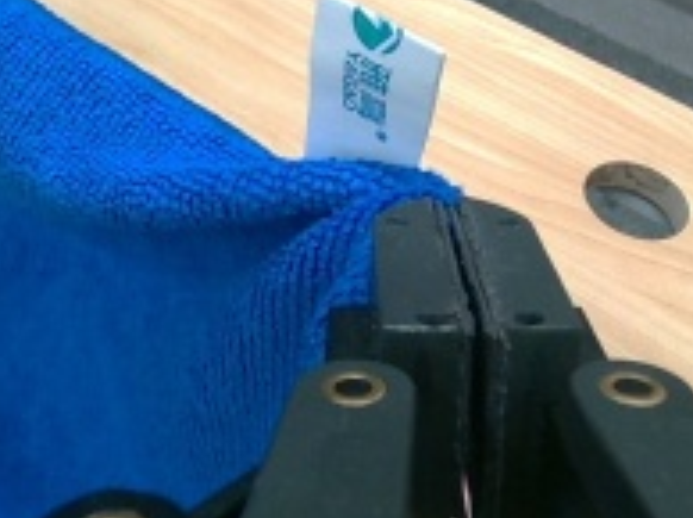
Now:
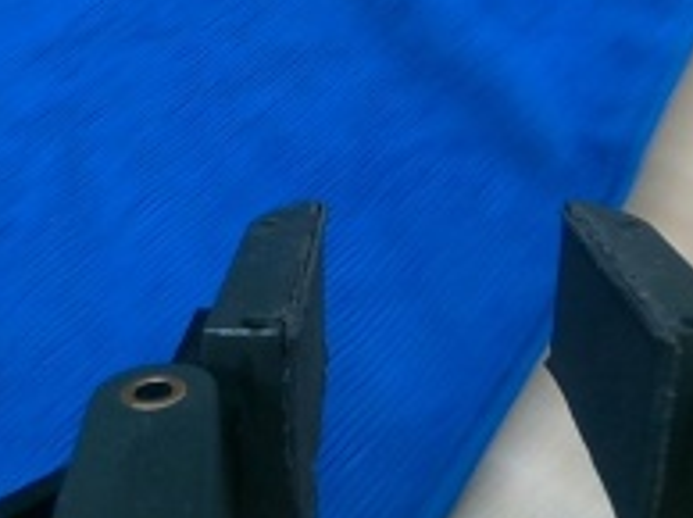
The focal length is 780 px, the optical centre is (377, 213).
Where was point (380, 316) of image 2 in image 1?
out of view
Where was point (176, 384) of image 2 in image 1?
on the gripper
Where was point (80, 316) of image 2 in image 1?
out of view
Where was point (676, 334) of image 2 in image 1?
on the gripper
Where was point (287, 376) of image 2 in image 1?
on the gripper
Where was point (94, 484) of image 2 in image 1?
on the gripper
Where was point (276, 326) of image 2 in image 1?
on the gripper
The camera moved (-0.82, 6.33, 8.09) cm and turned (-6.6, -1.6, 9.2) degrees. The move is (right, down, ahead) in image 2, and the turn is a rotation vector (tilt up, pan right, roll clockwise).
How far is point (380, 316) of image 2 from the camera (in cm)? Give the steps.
Match in image 1: out of view, so can't triangulate
Depth ≈ 16.6 cm
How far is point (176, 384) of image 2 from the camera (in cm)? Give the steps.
Match in image 1: it moves with the camera, so can't triangulate
Depth ≈ 6.9 cm
